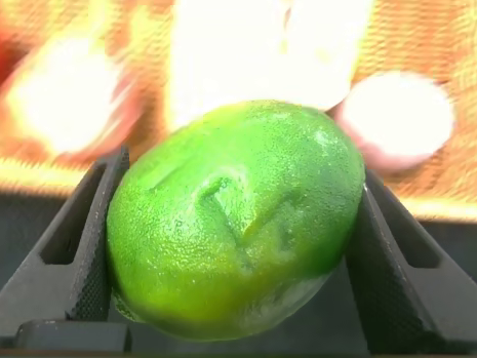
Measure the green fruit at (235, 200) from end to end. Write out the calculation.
Physical span ≈ 6.8 cm
Endpoints: (192, 338), (267, 100)
Span in the image = sqrt((267 - 192)^2 + (338 - 100)^2) = 250 px
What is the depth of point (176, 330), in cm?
8.9
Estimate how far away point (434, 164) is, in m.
0.26
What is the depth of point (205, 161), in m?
0.08
